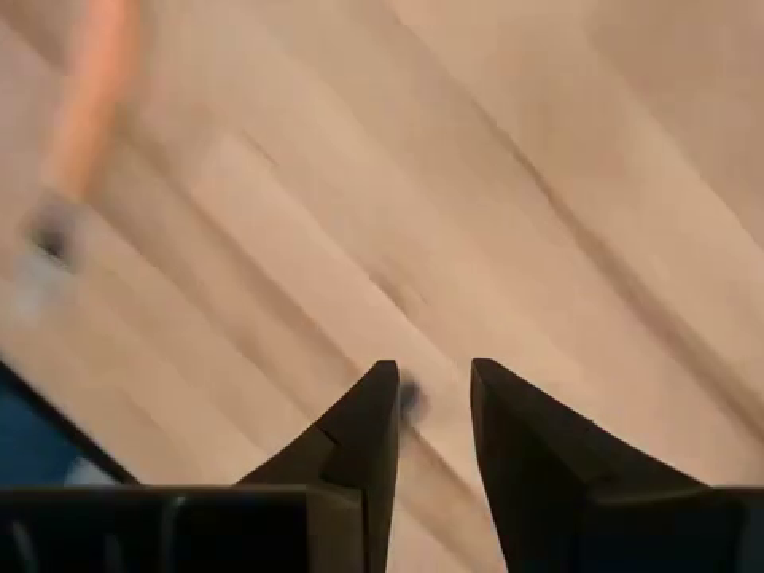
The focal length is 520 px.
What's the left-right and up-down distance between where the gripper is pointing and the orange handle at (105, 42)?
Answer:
0.149 meters left, 0.081 meters up.
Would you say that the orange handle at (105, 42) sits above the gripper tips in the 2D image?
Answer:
Yes.
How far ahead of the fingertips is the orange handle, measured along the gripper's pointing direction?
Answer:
Roughly 0.178 meters.
